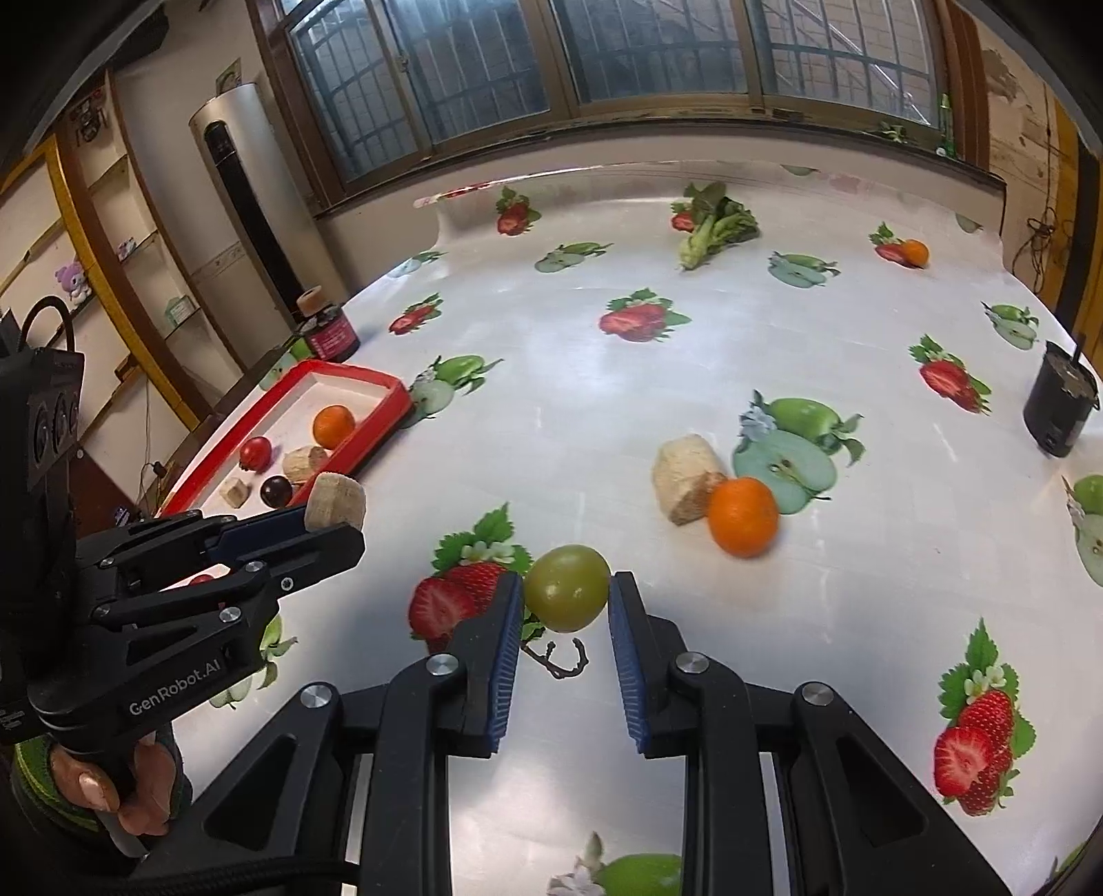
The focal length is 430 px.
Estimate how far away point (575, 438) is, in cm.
25.5
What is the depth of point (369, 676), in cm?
18.2
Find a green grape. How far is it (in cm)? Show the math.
Location: (567, 588)
Opposite edges: (536, 618), (600, 555)
Span in pixels = sqrt((600 - 536)^2 + (618 - 555)^2) = 90 px
Physical span: about 2.7 cm
Distance from the camera = focal length * physical span / span in pixels = 430 * 2.7 / 90 = 12.9 cm
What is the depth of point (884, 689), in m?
0.122
